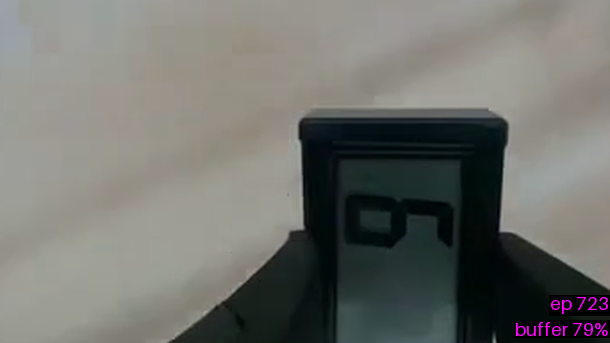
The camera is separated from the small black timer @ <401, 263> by 3.8in.
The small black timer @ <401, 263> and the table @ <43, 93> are 6.2in apart.
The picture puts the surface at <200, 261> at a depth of 9.2in.
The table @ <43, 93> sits 8.1in from the camera.
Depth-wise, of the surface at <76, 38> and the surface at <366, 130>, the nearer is the surface at <366, 130>.
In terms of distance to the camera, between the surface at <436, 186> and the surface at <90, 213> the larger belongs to the surface at <90, 213>.
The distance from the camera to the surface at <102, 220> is 8.7in.
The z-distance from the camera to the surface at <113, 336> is 9.2in.
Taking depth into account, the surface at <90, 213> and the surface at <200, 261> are 1.8in apart.
